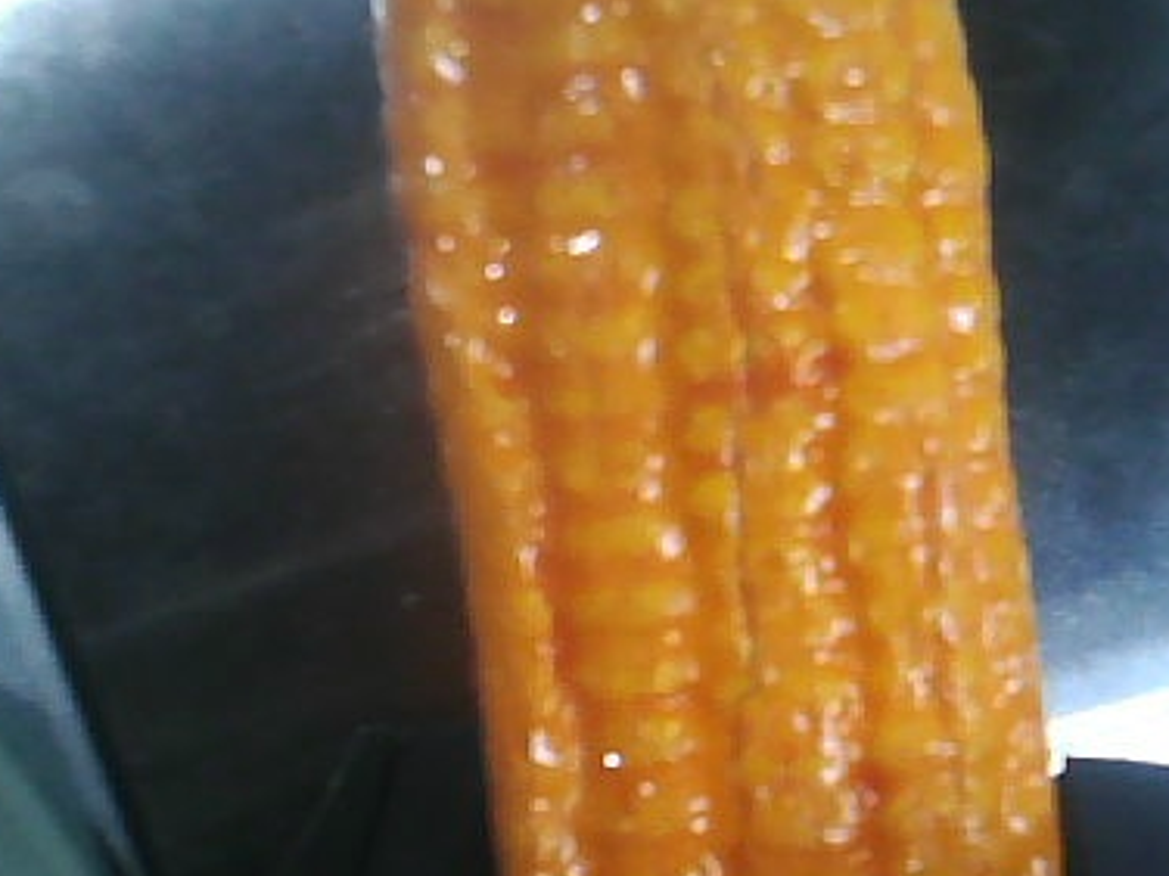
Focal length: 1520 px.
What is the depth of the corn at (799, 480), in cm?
9.7
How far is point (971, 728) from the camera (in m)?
0.10
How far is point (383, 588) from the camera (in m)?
0.15
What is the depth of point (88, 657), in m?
0.14
